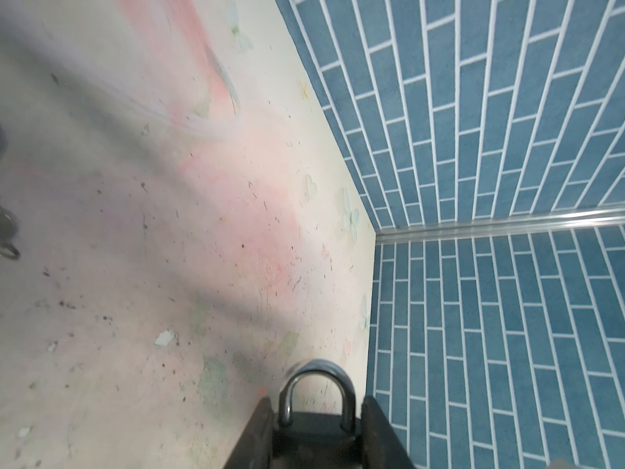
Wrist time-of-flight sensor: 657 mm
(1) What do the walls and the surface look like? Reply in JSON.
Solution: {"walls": "blue tiles with white grout", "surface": "pale with pink stains and specks"}
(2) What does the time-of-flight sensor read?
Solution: 657 mm
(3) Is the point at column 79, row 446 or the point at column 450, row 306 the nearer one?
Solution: point at column 79, row 446
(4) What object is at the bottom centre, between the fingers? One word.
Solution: Padlock
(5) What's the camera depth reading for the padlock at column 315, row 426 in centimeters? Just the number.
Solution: 8.4
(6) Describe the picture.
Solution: A gripper holds a padlock with a silver shackle above a stained, pale surface beside blue tiled walls.
